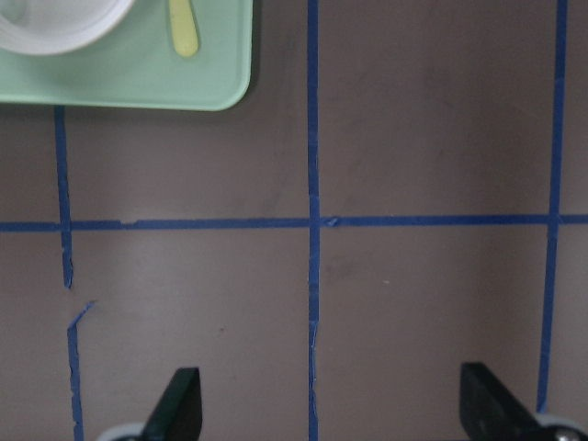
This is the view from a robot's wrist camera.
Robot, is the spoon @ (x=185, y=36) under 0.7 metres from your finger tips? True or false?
true
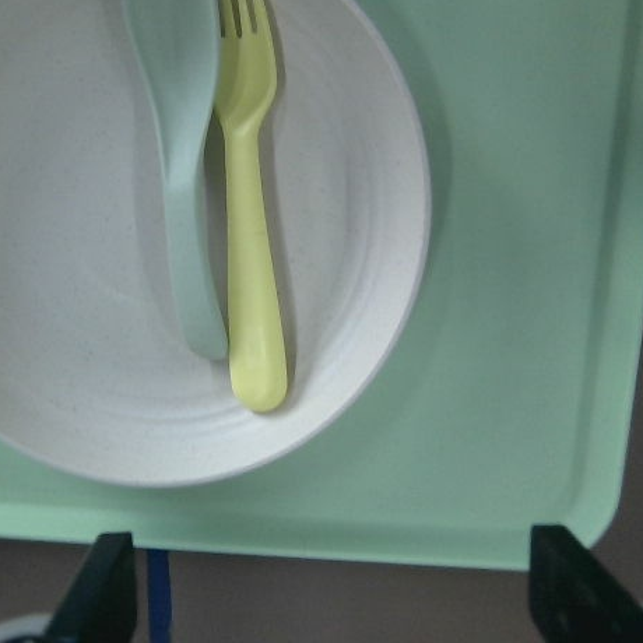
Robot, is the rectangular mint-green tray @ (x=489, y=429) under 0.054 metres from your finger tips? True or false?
false
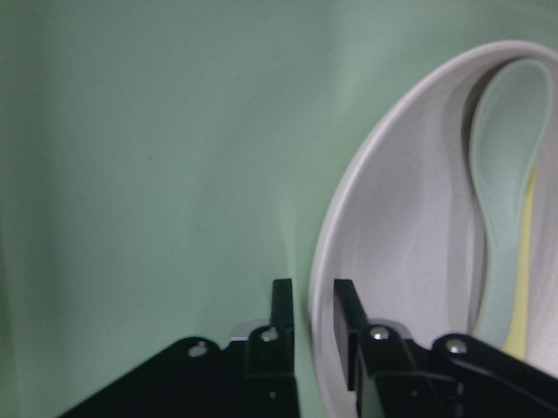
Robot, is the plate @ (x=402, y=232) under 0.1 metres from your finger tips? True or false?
true
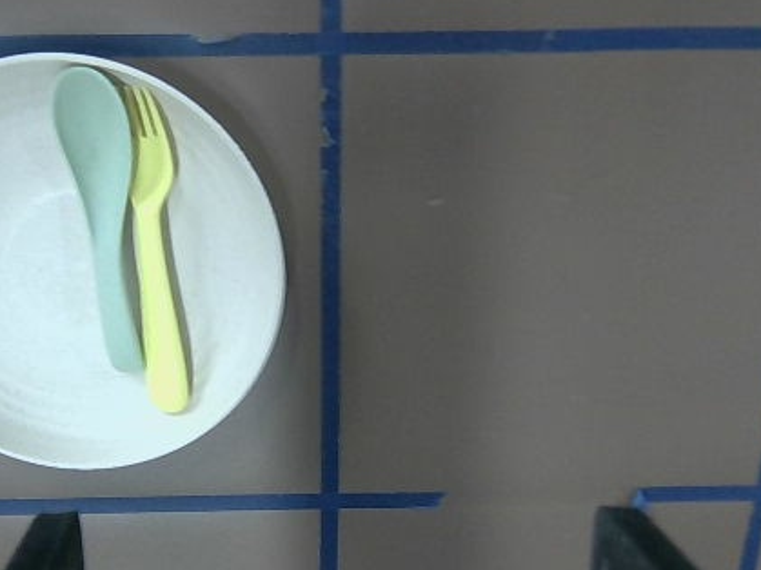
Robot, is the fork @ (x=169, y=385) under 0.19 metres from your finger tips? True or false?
false
